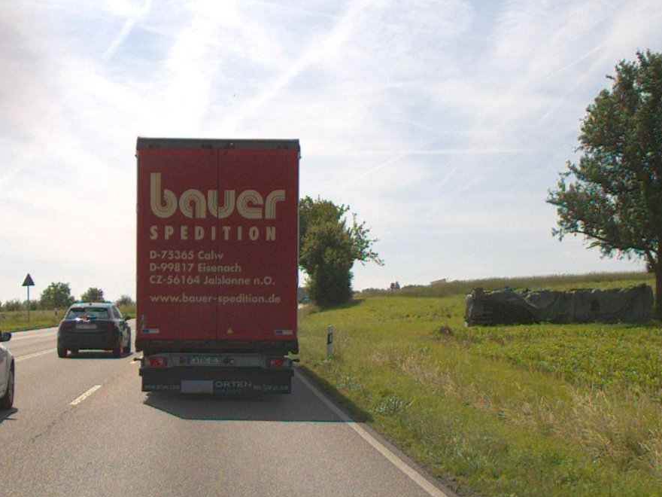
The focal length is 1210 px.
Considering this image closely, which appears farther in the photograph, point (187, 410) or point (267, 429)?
point (187, 410)

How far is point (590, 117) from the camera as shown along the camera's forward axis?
58834mm

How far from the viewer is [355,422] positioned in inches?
617

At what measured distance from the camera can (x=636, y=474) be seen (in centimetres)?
1124

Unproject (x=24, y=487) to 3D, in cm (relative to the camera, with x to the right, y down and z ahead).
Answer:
(-251, 187, 972)

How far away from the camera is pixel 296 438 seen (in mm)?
13686

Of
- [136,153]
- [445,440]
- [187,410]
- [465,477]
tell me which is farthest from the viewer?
[136,153]

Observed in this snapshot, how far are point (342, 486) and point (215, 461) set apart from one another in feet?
5.62

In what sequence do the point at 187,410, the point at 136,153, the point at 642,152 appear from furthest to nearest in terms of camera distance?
the point at 642,152 → the point at 136,153 → the point at 187,410

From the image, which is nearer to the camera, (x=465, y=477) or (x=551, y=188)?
(x=465, y=477)

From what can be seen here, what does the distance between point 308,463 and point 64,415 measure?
17.9 ft

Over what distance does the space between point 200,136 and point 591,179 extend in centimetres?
4132

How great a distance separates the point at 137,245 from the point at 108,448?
19.0ft

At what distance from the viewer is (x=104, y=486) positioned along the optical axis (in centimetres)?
990

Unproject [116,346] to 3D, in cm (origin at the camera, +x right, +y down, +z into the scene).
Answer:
(-572, 247, 3200)

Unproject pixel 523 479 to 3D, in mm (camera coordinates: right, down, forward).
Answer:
(1505, 1734, 9709)

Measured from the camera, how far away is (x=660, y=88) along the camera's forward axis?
5635cm

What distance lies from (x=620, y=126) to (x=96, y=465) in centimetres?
4699

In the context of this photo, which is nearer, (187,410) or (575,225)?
(187,410)

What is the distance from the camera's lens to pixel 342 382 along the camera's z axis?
71.8 ft

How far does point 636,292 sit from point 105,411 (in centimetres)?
4549

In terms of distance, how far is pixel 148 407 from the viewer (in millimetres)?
17384

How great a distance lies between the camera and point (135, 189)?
18.2 m
